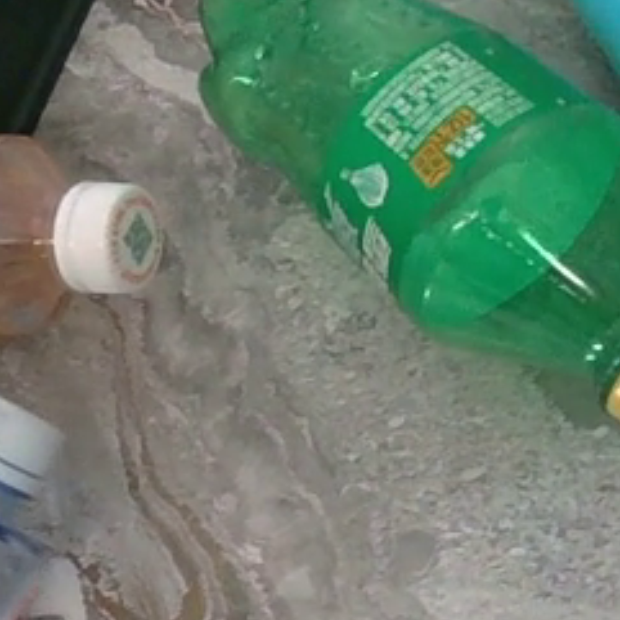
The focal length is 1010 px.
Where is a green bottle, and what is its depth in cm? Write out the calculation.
Pixel: (497, 194)
Opposite edges: (394, 292), (585, 98)
Apparent size = √((585 − 394)² + (292 − 98)²) = 272 px
Real size ≈ 5.5 cm
Depth = focal length × real size ÷ apparent size = 1010 × 5.5 ÷ 272 = 20.4 cm
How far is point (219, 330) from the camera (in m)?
0.282
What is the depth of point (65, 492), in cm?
28.3
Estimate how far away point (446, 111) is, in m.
0.205
